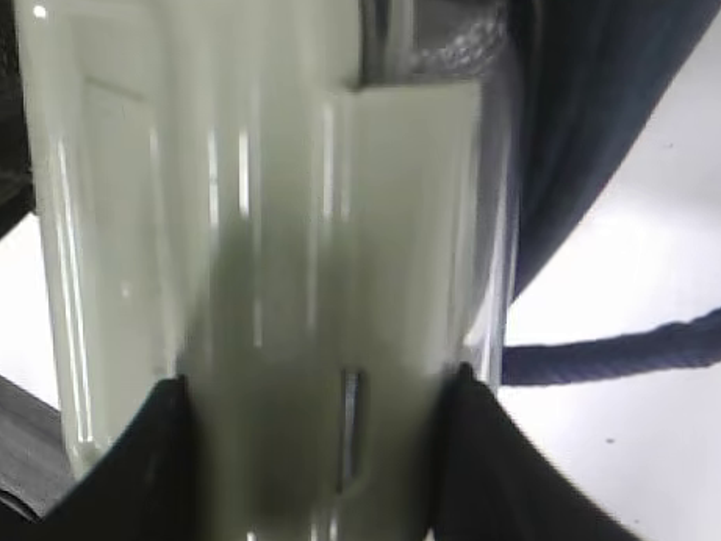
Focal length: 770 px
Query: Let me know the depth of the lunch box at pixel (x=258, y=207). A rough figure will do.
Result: I'd say 9 centimetres.
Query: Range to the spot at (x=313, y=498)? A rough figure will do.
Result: 10 centimetres.
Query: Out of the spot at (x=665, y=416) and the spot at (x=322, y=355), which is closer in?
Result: Looks like the spot at (x=322, y=355).
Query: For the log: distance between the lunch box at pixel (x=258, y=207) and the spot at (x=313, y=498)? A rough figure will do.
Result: 4 centimetres
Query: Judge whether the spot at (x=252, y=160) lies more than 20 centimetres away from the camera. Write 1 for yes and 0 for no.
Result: 0
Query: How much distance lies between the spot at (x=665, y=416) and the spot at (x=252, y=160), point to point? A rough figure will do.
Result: Best guess: 22 centimetres.
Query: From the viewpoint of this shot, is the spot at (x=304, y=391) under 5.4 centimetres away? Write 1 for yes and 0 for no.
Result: 0
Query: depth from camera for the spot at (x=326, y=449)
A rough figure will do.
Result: Estimated at 10 centimetres.
